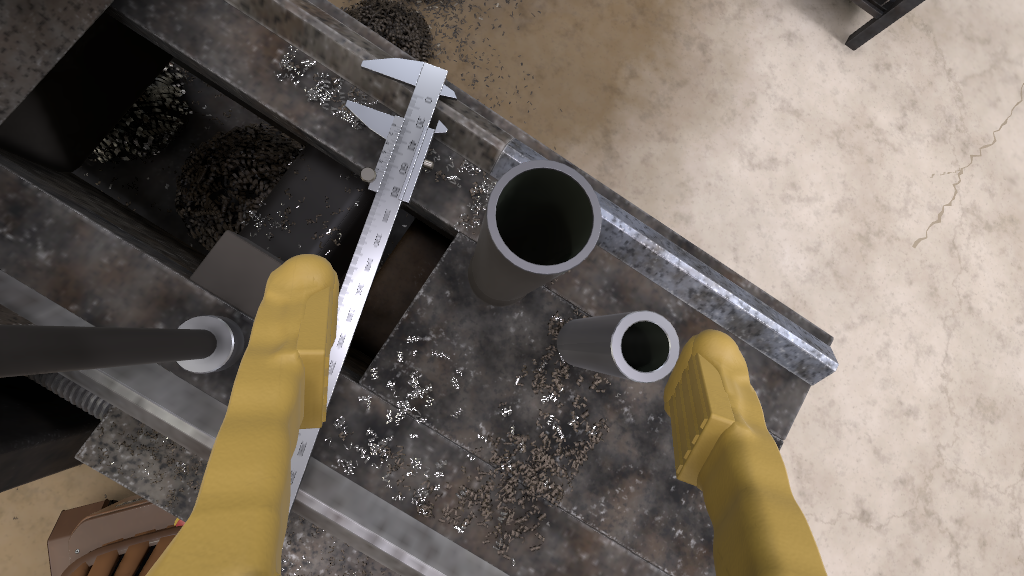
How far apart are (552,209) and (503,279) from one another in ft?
0.150

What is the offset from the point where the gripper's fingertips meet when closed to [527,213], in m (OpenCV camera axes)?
(0.009, -0.057, 0.126)

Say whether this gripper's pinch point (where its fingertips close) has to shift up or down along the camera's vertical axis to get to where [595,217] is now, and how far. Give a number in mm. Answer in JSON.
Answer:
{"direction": "up", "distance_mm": 44}

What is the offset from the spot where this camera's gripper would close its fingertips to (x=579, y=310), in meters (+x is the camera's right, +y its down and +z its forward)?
(0.057, 0.005, 0.242)

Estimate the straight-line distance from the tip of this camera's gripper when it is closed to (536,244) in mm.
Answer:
176

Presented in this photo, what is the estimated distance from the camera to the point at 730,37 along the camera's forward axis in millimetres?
1436

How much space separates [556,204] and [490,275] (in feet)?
0.174

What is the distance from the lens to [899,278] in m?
1.424

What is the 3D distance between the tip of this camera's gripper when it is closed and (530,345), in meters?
0.236

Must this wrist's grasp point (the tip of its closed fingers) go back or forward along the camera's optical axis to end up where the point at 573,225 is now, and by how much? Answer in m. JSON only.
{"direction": "forward", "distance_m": 0.087}

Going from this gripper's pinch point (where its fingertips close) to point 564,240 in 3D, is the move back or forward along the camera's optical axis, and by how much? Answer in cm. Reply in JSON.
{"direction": "forward", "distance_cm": 10.6}

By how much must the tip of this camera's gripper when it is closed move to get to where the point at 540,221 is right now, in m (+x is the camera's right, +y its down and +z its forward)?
(0.017, -0.053, 0.130)

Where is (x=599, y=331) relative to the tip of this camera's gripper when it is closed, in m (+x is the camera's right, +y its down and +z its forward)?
(0.052, 0.013, 0.134)

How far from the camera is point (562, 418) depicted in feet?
1.200

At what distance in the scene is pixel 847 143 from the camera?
145.2 cm

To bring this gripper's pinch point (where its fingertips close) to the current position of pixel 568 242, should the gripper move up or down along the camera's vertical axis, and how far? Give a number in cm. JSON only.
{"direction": "up", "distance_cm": 3.7}

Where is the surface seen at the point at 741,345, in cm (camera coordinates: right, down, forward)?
(20.1, 5.0, 39.3)

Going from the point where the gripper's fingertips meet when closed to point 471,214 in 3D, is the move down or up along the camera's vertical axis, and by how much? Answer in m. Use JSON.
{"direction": "up", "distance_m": 0.075}

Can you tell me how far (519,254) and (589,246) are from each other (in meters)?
0.175

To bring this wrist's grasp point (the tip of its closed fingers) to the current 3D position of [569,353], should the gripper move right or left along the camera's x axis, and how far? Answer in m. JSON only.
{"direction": "right", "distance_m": 0.043}
